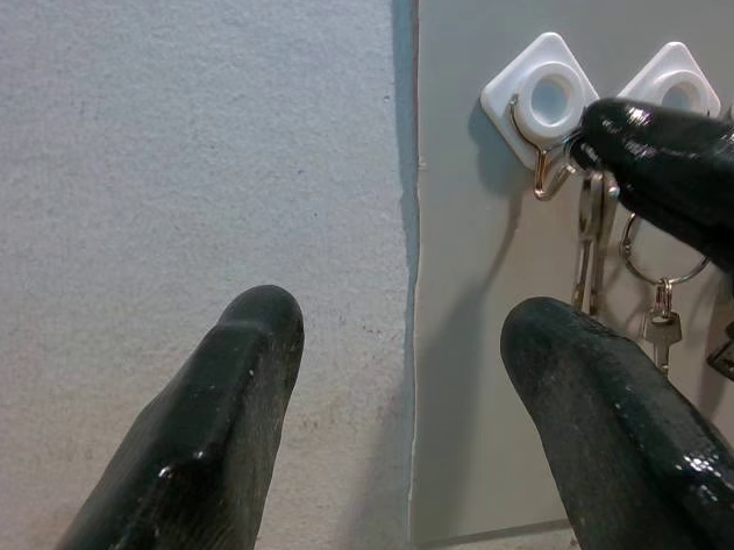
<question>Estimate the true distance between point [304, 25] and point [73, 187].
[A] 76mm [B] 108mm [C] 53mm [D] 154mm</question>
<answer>B</answer>
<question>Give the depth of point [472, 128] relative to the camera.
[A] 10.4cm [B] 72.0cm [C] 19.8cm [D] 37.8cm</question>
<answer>C</answer>
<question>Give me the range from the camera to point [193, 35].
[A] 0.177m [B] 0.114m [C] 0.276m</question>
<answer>A</answer>
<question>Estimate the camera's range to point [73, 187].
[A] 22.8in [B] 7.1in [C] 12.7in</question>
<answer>B</answer>
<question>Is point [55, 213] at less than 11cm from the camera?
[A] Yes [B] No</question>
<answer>B</answer>
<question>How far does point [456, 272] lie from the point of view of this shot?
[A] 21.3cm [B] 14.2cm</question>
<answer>A</answer>
